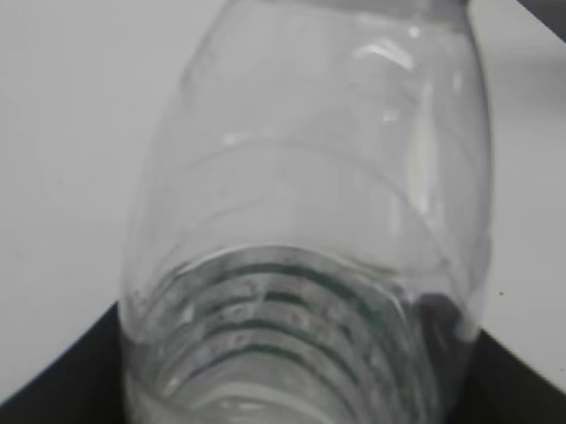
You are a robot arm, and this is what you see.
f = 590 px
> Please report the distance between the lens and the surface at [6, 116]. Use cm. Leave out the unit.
36.7
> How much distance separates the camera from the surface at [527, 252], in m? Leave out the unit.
0.294
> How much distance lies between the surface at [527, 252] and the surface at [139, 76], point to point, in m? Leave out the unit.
0.279
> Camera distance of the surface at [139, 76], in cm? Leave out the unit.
41.6
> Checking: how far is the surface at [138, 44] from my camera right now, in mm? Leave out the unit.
454
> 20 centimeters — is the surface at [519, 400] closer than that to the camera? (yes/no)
yes
